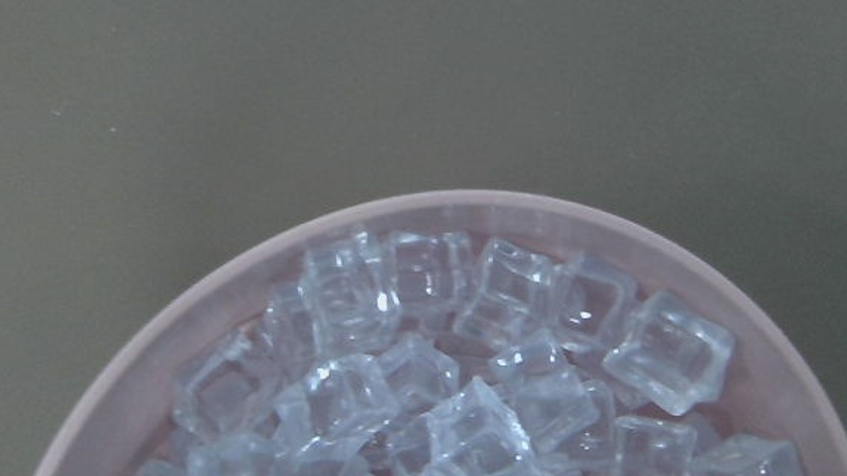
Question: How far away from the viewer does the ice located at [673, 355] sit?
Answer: About 0.185 m from the camera.

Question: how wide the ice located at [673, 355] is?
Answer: 0.028 m or so.

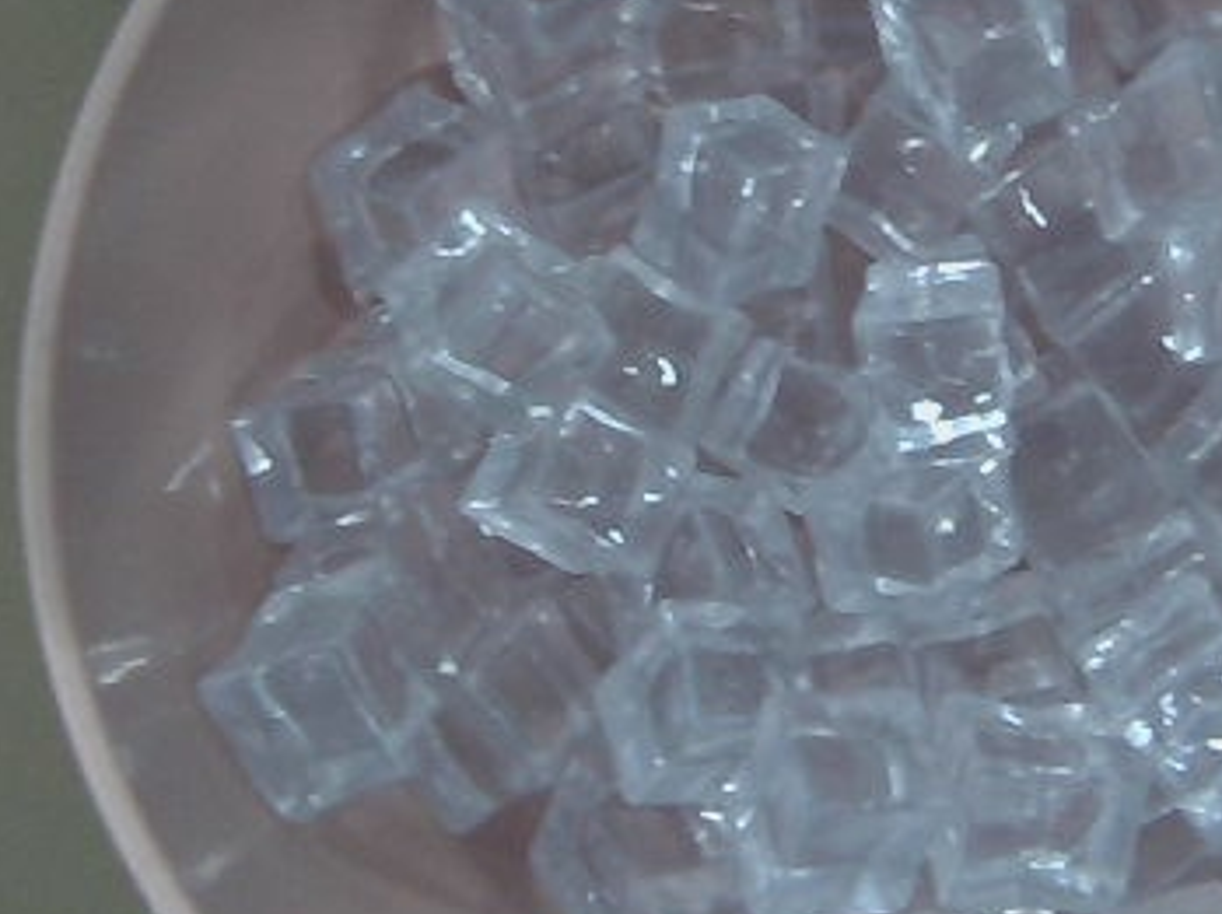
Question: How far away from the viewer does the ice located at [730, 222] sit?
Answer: About 0.237 m from the camera.

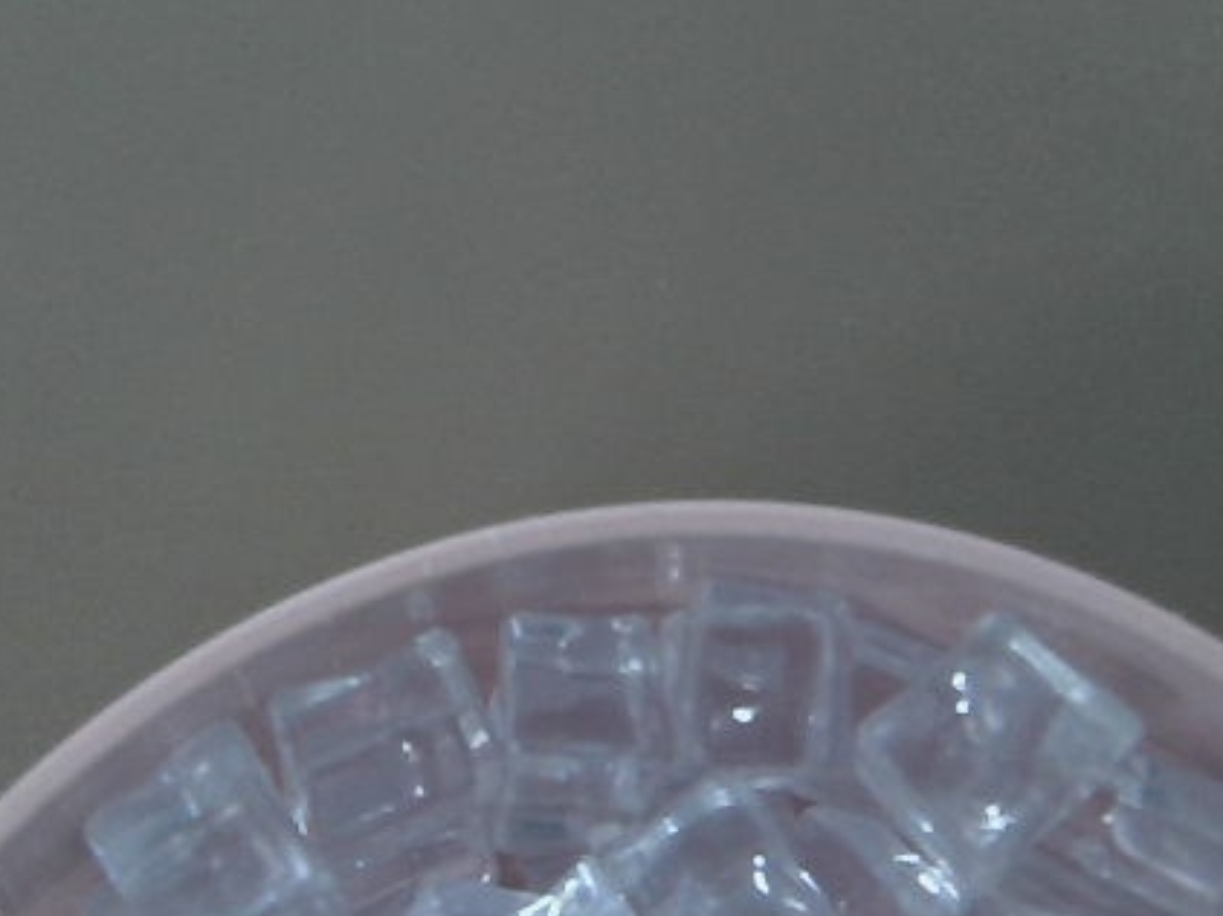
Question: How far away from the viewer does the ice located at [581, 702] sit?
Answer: About 0.169 m from the camera.

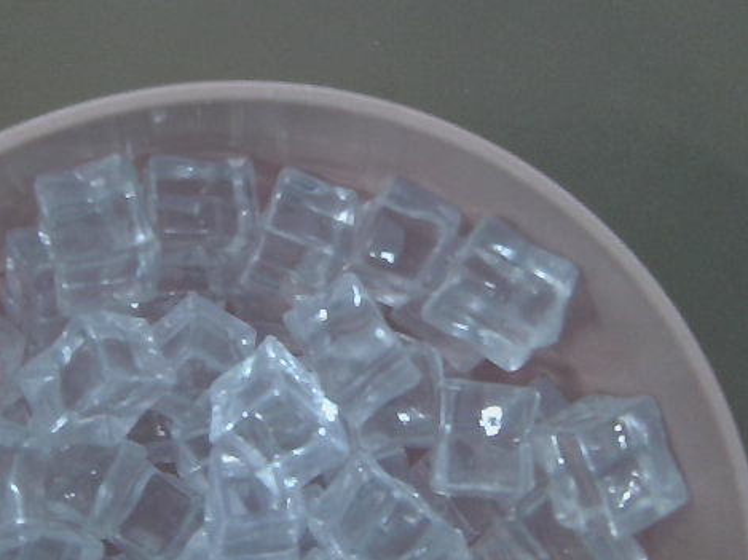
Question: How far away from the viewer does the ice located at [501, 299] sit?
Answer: About 0.163 m from the camera.

